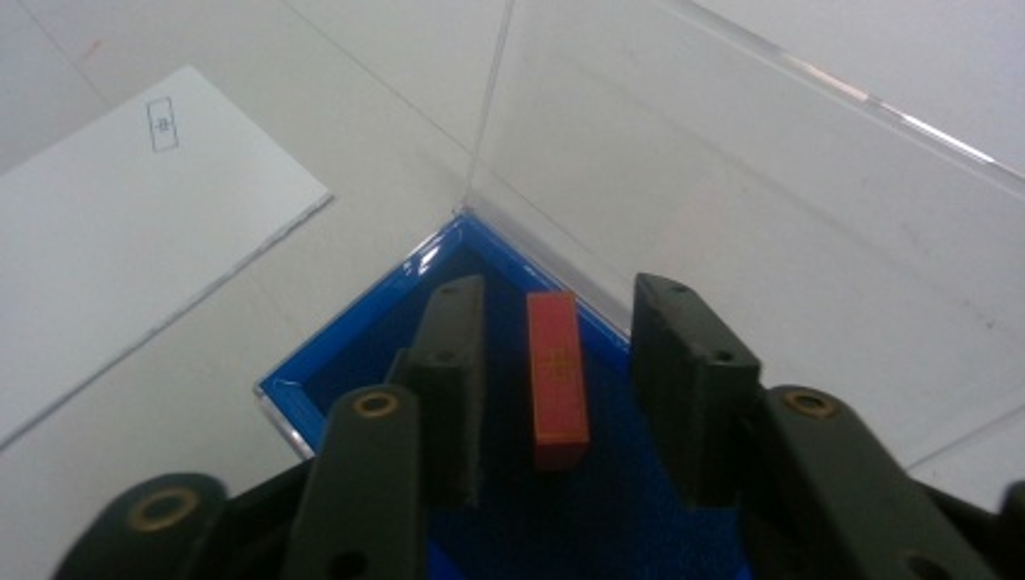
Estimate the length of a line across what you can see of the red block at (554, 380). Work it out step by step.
True size ≈ 1.0 cm
Edge pixels: (531, 382), (584, 378)
Size in the image = √((584 - 531)² + (382 - 378)²) = 53 px
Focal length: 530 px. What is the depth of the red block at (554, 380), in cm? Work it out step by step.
Distance = focal length · true size / size in the image = 530 · 1.0 / 53 = 10.0 cm
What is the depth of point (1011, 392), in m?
0.158
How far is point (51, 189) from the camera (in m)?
0.203
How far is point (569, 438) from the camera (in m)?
0.110
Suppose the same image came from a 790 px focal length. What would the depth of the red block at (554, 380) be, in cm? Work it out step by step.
Distance = focal length · true size / size in the image = 790 · 1.0 / 53 = 14.9 cm
